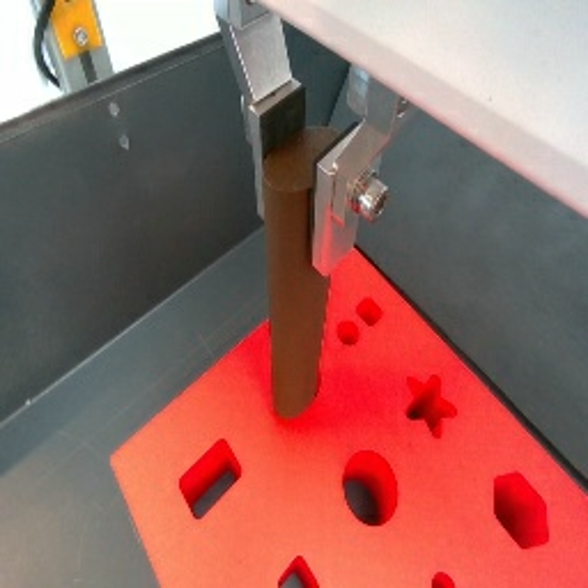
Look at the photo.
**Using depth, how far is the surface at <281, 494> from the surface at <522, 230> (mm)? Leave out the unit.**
258

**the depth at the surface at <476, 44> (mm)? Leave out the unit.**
63

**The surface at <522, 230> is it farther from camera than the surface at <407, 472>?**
yep

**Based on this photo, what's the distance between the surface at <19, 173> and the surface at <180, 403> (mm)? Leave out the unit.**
157

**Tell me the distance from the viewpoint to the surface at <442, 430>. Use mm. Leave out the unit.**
246

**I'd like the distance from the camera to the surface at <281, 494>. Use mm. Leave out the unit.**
221

